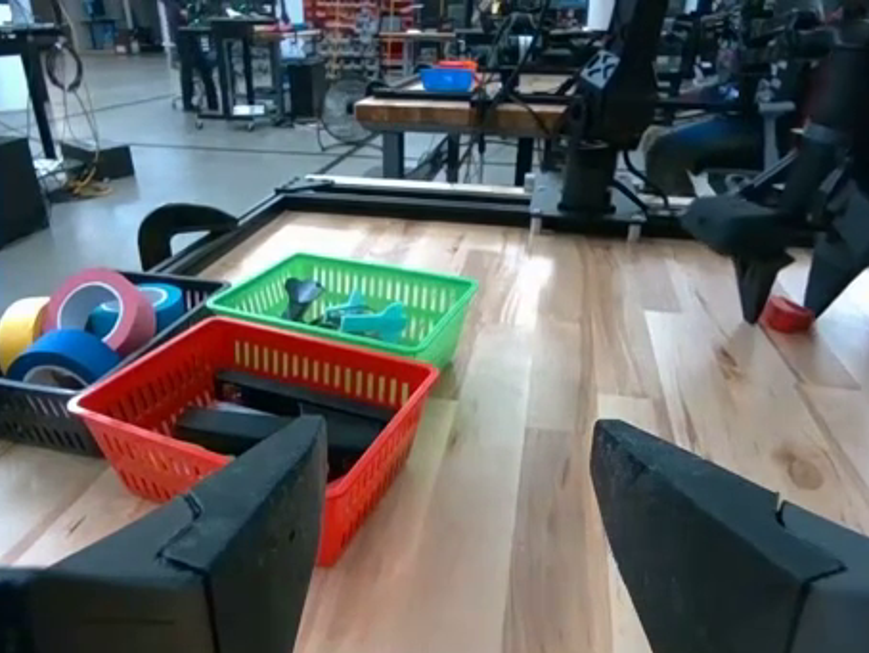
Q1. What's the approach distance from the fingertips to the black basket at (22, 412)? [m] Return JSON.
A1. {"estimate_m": 0.212}

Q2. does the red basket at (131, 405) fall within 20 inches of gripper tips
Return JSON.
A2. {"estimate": true}

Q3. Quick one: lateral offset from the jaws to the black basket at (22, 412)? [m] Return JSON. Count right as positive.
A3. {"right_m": -0.225}

